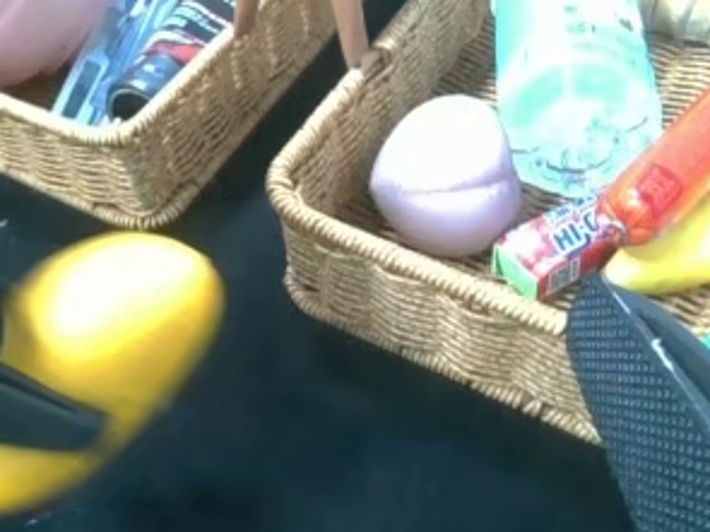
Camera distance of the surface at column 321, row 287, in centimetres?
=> The depth of the surface at column 321, row 287 is 34.2 cm.
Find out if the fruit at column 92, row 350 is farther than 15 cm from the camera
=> Yes
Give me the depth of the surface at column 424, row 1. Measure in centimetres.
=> Seen from the camera, the surface at column 424, row 1 lies at a depth of 38.7 cm.
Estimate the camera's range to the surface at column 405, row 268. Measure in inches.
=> The surface at column 405, row 268 lies at roughly 11.5 in from the camera.
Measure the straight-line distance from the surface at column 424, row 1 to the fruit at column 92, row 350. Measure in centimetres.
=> distance from the surface at column 424, row 1 to the fruit at column 92, row 350 is roughly 24.6 cm
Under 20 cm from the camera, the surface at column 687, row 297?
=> No
